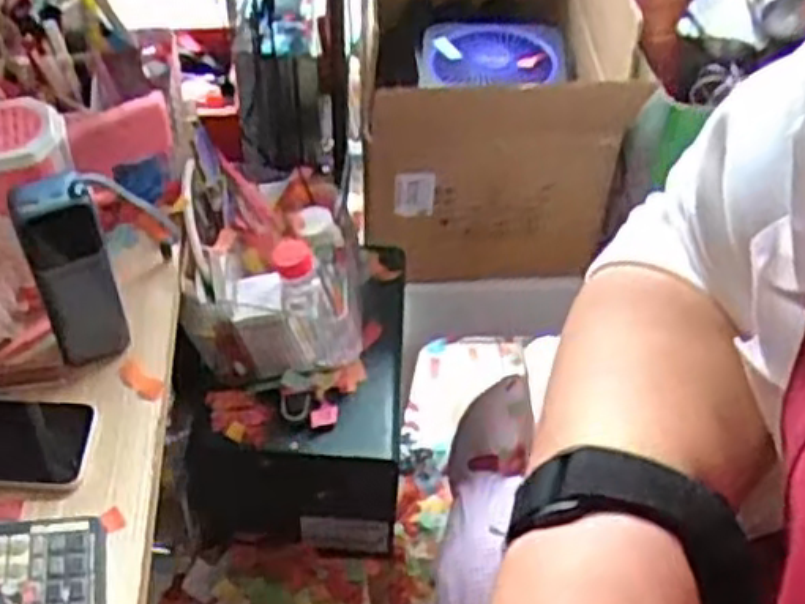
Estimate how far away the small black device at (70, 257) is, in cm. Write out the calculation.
Edges: (44, 178), (99, 362)
Physical size ≈ 13.8 cm
Size in the image = √((99 − 44)² + (362 − 178)²) = 192 px
Focal length ≈ 990 px
Depth = focal length × physical size / size in the image = 990 × 13.8 / 192 = 71.2 cm
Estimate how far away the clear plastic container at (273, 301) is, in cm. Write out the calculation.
Edges: (181, 303), (360, 304)
Physical size ≈ 16.2 cm
Size in the image = √((360 − 181)² + (304 − 303)²) = 179 px
Depth = focal length × physical size / size in the image = 990 × 16.2 / 179 = 89.6 cm
